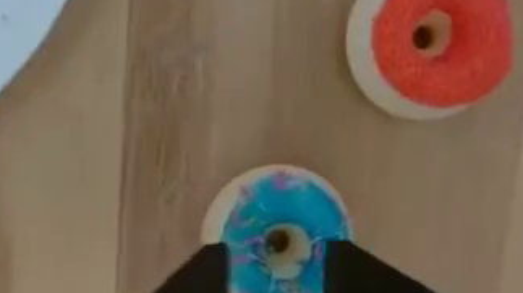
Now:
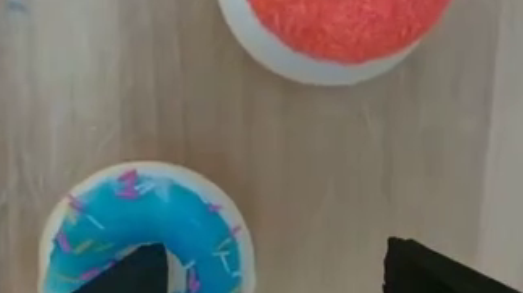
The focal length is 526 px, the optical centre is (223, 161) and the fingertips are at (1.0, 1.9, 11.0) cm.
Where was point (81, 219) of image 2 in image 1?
[250, 202]
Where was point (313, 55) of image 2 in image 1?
[414, 100]
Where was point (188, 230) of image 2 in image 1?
[319, 215]
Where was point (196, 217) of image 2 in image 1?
[324, 206]
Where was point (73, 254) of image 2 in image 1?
[241, 226]
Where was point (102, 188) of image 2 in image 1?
[265, 182]
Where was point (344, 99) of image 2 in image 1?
[421, 128]
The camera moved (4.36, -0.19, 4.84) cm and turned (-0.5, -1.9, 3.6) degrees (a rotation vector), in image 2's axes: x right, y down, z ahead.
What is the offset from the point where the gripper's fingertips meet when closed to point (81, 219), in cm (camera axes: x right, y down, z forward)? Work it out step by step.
Match in image 1: (250, 202)
Lens distortion: small
Without the rotation = (250, 202) rotated by (0.5, 1.9, -3.6) degrees = (270, 195)
Parallax in x = 270 - 81 = 189 px
Pixels from centre = 270 - 223 = 47 px
Depth = (focal length * move right - pixels from centre * move ahead) / parallax = (526 * 4.36 - 47 * 4.84) / 189 = (2293.36 - 227.48) / 189 = 2065.88 / 189 = 10.9 cm
Right of the camera = (x - centre x) * depth / focal length = (81 - 223) * 10.9 / 526 = -2.9 cm
Down from the camera = (y - centre y) * depth / focal length = (219 - 161) * 10.9 / 526 = 1.2 cm
From the fingertips = (right, down, depth) - fingertips = (-2.9, 1.2, 10.9) - (1.0, 1.9, 11.0) = (-3.9, -0.7, -0.1) cm
Would the fingertips close on that exact spot? maybe
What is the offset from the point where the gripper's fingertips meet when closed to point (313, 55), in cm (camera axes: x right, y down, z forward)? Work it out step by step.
Match in image 1: (414, 100)
Lens distortion: small
Without the rotation = (414, 100) rotated by (0.5, 1.9, -3.6) degrees = (430, 82)
Parallax in x = 430 - 313 = 117 px
Pixels from centre = 430 - 223 = 207 px
Depth = (focal length * move right - pixels from centre * move ahead) / parallax = (526 * 4.36 - 207 * 4.84) / 117 = (2293.36 - 1001.88) / 117 = 1291.48 / 117 = 11.0 cm
Right of the camera = (x - centre x) * depth / focal length = (313 - 223) * 11.0 / 526 = 1.9 cm
Down from the camera = (y - centre y) * depth / focal length = (55 - 161) * 11.0 / 526 = -2.2 cm
From the fingertips = (right, down, depth) - fingertips = (1.9, -2.2, 11.0) - (1.0, 1.9, 11.0) = (0.9, -4.1, 0.0) cm
Would the fingertips close on that exact spot? no
